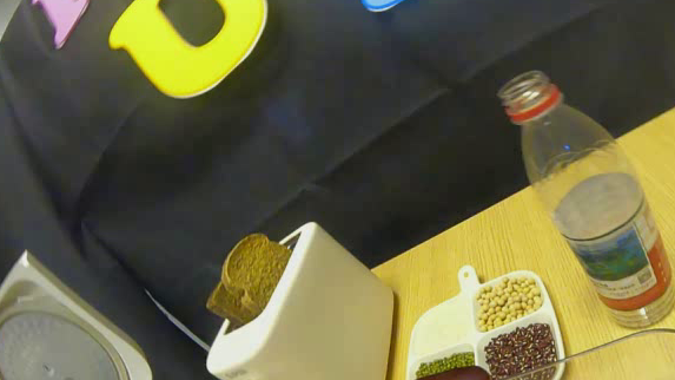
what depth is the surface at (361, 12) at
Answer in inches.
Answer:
20 inches or so.
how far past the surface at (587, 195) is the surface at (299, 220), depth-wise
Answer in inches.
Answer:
Something like 20 inches.
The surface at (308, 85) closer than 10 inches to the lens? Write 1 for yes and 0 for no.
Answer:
0
